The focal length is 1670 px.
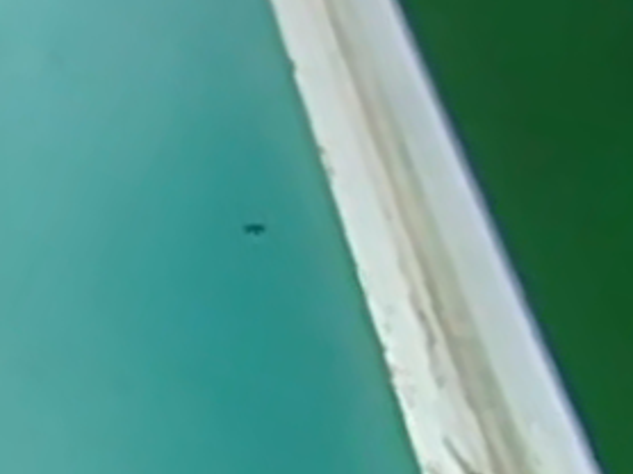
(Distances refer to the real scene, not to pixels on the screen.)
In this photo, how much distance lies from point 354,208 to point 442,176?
29mm

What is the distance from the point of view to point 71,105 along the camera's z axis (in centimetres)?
45.6

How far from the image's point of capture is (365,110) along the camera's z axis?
458 millimetres

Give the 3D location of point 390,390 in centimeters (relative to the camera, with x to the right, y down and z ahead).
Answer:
(1.6, 3.4, 37.6)

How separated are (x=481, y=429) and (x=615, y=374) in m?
0.173

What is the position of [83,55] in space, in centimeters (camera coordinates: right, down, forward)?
(-6.7, -5.2, 47.5)

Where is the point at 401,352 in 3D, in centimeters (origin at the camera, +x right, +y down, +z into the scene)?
(1.9, 2.6, 38.4)

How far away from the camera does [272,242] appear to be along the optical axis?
1.362ft

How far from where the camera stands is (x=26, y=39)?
47.9 centimetres

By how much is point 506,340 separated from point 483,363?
0.52 inches

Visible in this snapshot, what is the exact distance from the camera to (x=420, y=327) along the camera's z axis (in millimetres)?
392

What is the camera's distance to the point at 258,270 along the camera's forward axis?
410mm

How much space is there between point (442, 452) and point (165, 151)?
125mm

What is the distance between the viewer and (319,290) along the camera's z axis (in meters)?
0.403

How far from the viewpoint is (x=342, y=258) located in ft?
1.346

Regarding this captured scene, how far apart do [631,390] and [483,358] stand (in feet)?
0.521

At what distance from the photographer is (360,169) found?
1.441 feet

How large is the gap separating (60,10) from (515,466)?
0.210 meters
